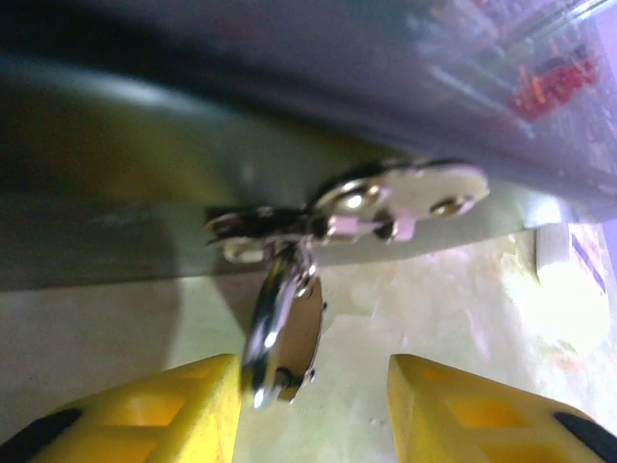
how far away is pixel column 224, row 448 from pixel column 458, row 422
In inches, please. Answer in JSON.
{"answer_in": 2.1}
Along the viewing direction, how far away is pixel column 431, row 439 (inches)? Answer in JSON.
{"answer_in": 2.6}
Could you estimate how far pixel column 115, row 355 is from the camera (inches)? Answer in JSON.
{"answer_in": 3.4}
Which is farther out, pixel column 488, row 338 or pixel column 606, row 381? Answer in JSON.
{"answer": "pixel column 606, row 381"}
